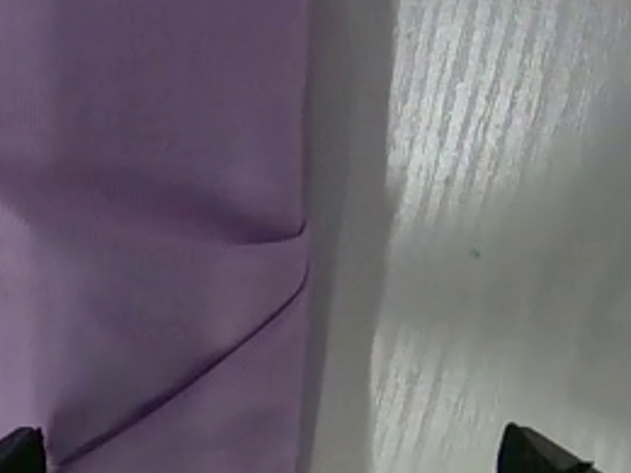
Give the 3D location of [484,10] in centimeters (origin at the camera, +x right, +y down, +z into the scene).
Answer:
(2.6, -3.5, 15.3)

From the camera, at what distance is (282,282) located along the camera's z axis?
0.528ft

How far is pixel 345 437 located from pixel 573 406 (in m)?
0.04

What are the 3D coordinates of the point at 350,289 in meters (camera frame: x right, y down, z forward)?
(0.006, 0.010, 0.174)

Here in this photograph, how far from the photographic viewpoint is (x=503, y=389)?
16.4cm

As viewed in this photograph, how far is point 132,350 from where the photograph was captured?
156 millimetres

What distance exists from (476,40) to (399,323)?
0.05m

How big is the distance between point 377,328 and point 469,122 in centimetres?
4.1

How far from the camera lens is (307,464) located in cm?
18.6

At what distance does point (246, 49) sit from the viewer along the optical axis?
6.00 inches

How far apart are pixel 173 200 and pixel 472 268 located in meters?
0.05

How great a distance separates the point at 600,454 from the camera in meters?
0.16

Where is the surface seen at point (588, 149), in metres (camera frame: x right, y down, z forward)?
(0.042, -0.013, 0.150)

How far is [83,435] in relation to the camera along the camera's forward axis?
157 mm

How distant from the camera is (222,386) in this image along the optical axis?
0.525 feet

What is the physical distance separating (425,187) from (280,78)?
0.03 m

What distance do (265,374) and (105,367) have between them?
0.03 metres

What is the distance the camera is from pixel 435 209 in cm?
16.3
